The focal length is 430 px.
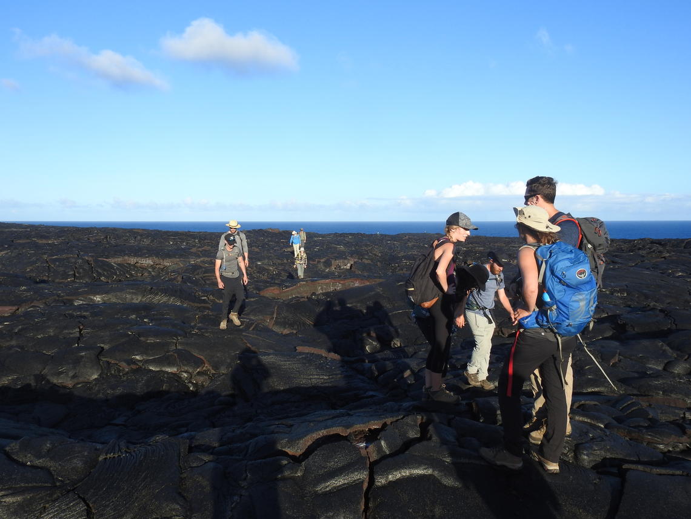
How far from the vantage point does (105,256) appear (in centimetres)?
2211

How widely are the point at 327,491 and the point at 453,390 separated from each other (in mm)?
3390

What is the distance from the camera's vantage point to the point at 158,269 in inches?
878

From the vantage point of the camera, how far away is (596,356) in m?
8.99

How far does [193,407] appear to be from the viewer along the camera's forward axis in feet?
24.2

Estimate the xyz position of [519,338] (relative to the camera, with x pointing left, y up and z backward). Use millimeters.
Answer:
(-1605, -726, -3994)

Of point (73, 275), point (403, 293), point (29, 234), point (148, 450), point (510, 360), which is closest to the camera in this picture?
point (510, 360)

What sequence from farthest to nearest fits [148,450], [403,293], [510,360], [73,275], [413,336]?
[73,275]
[403,293]
[413,336]
[148,450]
[510,360]

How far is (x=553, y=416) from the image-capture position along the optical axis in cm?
401

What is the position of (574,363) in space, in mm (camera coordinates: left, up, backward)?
(-4479, -2024, -8469)

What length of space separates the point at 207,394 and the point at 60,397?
8.37 feet

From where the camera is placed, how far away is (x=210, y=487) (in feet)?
13.7

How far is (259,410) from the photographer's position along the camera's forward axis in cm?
709

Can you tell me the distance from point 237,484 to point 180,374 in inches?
193

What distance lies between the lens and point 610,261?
997 inches

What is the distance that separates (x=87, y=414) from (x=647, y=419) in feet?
27.5

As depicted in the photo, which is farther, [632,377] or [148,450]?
[632,377]

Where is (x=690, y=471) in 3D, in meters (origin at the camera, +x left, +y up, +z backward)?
(-3.45, -2.12, -4.34)

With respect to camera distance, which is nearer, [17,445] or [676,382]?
[17,445]

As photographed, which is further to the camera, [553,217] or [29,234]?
[29,234]

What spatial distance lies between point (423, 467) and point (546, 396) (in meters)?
1.42

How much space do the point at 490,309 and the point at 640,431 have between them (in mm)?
2352

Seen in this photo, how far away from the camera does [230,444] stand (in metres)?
5.16
